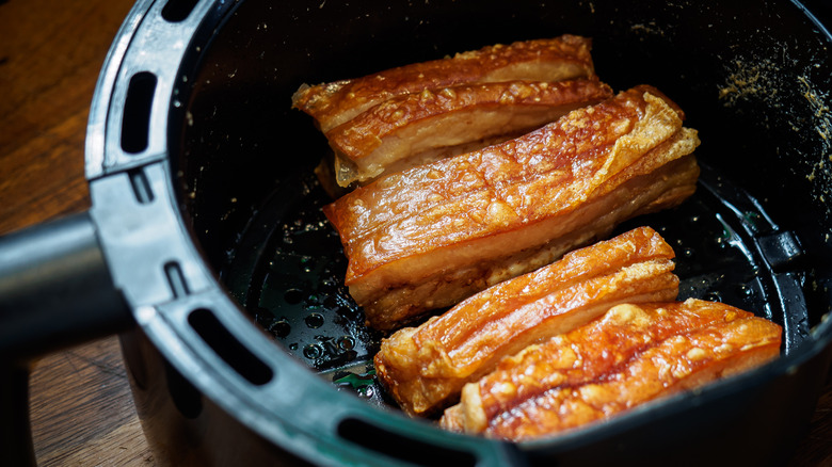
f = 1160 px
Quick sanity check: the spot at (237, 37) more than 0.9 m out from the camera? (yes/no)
No.
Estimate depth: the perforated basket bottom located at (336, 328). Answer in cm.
37.2 cm.
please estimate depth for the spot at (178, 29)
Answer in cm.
33.4 cm.
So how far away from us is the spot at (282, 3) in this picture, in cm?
36.9 cm.
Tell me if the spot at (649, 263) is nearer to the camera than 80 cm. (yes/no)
Yes.
